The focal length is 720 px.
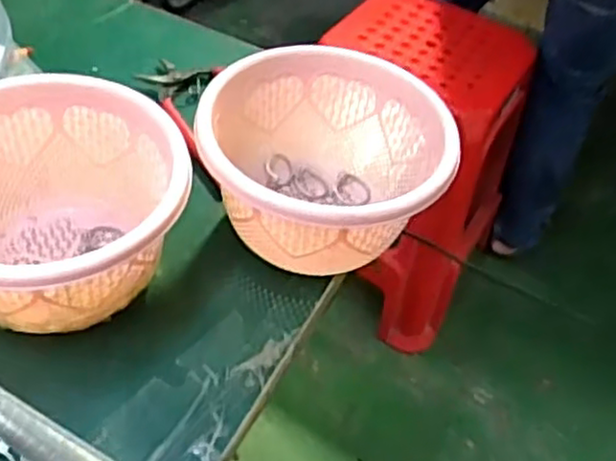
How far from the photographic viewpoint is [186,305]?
42.3cm

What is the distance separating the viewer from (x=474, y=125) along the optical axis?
1.00 metres

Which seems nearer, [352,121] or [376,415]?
[352,121]

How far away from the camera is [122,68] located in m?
0.57

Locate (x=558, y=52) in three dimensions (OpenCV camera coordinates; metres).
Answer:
(0.370, -0.264, 1.076)

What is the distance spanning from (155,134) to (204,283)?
96 millimetres

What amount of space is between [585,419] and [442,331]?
27.9cm

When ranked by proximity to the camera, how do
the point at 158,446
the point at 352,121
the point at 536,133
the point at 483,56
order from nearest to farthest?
the point at 158,446 → the point at 352,121 → the point at 483,56 → the point at 536,133

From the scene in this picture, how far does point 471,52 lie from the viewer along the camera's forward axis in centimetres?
109.4

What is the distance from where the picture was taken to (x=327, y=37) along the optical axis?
109.9 centimetres

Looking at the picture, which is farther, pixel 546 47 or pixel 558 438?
pixel 558 438

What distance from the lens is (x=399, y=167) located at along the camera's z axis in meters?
0.47

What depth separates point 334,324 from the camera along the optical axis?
49.04 inches

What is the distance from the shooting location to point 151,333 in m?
0.41

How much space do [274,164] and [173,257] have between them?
100 millimetres

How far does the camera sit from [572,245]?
1.61m

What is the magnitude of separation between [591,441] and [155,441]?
1.04 meters

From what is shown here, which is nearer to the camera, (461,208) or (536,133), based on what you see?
(461,208)

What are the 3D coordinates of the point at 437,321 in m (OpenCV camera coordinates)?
(0.224, 0.159, 1.254)

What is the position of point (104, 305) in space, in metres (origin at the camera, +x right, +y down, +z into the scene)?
(-0.108, 0.040, 0.376)

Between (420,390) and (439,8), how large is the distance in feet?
2.06

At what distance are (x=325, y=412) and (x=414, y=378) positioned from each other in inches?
6.67

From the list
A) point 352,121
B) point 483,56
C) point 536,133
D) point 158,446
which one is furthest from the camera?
point 536,133
